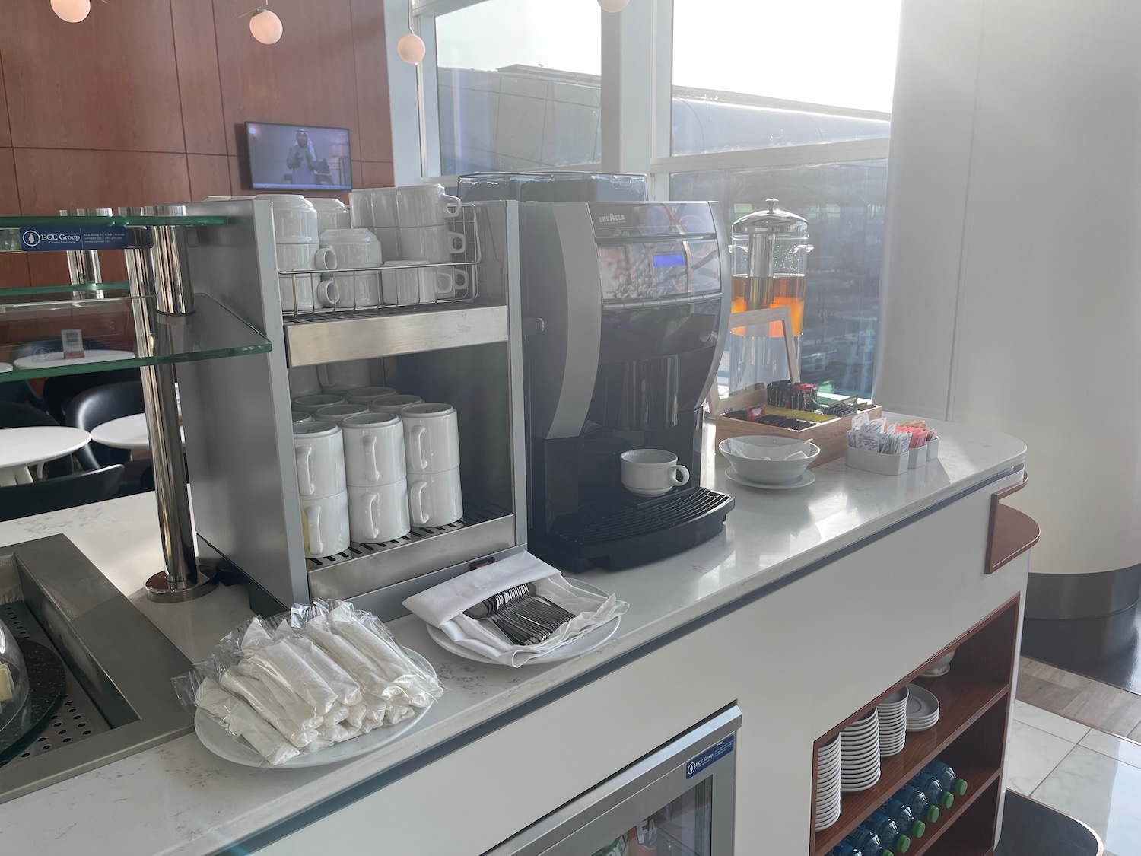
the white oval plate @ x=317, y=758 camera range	1.38 m.
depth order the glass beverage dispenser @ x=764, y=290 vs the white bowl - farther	The glass beverage dispenser.
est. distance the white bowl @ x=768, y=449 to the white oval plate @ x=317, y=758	1.20 m.
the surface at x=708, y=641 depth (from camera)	1.78 m.
